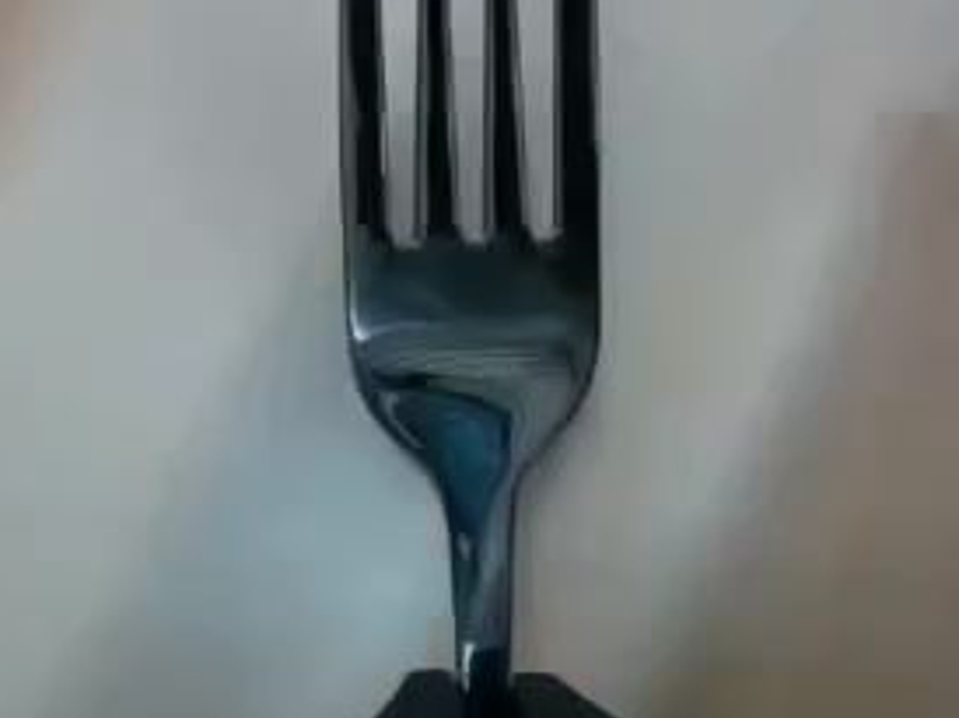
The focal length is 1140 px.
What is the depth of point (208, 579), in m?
0.122
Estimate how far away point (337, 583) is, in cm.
12.1
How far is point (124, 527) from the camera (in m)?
0.124
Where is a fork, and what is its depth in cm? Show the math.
Position in the image: (467, 292)
Edge pixels: (348, 327), (597, 321)
Size in pixels = √((597 - 348)² + (327 - 321)²) = 249 px
True size ≈ 2.6 cm
Depth = focal length × true size / size in pixels = 1140 × 2.6 / 249 = 11.9 cm
